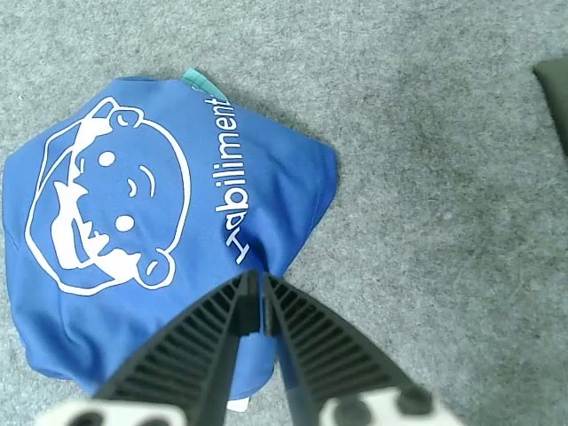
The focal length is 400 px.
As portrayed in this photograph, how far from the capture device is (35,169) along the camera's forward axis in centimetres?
28.6

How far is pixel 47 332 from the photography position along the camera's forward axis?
0.26 m

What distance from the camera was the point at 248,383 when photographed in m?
0.27

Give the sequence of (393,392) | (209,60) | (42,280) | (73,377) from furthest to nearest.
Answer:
(209,60), (42,280), (73,377), (393,392)

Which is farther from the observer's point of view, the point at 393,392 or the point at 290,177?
the point at 290,177

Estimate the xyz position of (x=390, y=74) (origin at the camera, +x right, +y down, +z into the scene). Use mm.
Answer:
(79, -102, 295)

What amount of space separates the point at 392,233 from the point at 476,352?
0.312 feet

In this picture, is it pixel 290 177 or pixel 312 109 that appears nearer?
pixel 290 177

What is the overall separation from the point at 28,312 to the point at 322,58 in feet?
0.90

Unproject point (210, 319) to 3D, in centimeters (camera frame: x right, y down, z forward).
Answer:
(-1.9, 2.8, 10.5)

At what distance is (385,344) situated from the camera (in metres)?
0.28

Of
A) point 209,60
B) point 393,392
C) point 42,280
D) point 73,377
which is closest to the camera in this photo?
point 393,392

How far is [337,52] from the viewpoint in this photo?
30.4cm

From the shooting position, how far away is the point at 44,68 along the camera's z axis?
1.170ft

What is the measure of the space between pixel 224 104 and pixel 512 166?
0.20 metres

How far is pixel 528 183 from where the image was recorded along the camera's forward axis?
0.27 meters

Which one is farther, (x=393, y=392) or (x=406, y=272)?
(x=406, y=272)

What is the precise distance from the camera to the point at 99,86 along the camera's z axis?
343 millimetres

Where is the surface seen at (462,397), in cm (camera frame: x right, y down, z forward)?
(12.0, 12.3, 26.9)

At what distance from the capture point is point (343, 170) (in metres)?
0.30

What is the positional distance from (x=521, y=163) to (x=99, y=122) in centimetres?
28.5

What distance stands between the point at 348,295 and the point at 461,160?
0.404 ft

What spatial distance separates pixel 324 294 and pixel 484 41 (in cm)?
21.2
